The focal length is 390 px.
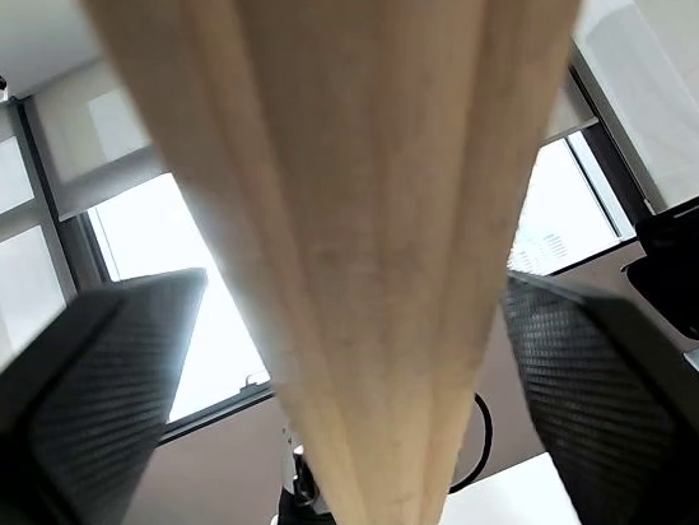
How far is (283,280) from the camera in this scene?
0.221 ft

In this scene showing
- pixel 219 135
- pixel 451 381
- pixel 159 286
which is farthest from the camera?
pixel 451 381

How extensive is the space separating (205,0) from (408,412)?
97 millimetres

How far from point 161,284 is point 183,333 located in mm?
15

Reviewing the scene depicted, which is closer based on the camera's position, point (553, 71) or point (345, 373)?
point (553, 71)

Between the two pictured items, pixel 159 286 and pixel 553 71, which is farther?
pixel 159 286

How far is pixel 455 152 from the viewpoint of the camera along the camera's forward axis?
52 millimetres

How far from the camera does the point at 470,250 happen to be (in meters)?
0.069

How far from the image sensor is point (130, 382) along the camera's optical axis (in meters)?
0.064

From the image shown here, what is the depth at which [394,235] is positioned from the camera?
0.199 feet

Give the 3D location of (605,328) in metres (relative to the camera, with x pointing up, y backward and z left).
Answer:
(-0.010, -0.062, -0.040)

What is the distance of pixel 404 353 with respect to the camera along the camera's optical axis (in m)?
0.086

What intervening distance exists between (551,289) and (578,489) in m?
0.035

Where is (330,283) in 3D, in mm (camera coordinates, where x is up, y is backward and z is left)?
(-4, -69, 3)

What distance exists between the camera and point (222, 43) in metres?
0.040

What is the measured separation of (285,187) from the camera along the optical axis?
0.167 ft

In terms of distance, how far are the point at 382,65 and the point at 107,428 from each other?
0.065 meters

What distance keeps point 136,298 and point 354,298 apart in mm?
38

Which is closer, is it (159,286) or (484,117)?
(484,117)

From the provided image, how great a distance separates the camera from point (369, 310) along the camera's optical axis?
75 mm

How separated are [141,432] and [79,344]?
0.94 inches

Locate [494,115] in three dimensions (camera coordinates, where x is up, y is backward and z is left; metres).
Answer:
(0.019, -0.050, -0.019)

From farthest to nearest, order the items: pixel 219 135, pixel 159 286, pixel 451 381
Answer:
pixel 451 381, pixel 159 286, pixel 219 135
